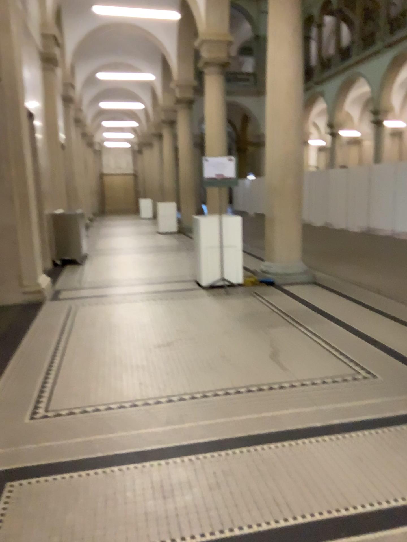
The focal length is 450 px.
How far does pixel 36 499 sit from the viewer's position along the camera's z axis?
2055 millimetres

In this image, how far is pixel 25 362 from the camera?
3.72 meters

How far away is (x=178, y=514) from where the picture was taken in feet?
6.36

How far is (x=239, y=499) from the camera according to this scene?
2010mm

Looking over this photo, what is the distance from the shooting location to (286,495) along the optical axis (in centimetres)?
202

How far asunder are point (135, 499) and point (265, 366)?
1663mm

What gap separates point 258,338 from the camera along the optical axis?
408cm

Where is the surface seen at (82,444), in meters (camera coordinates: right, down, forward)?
(-0.68, 0.98, 2.49)

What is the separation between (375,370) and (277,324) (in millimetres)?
1291

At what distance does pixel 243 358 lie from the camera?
364 cm

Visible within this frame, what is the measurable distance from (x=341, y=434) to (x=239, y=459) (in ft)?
2.05

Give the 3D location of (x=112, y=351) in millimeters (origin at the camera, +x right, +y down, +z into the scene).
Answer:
(-801, 715, 3875)

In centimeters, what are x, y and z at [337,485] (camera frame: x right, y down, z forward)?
(62, 101, 208)

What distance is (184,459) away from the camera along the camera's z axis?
2.33 metres

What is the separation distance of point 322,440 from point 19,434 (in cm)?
175

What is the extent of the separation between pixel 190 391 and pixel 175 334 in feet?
3.98

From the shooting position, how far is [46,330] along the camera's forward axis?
177 inches
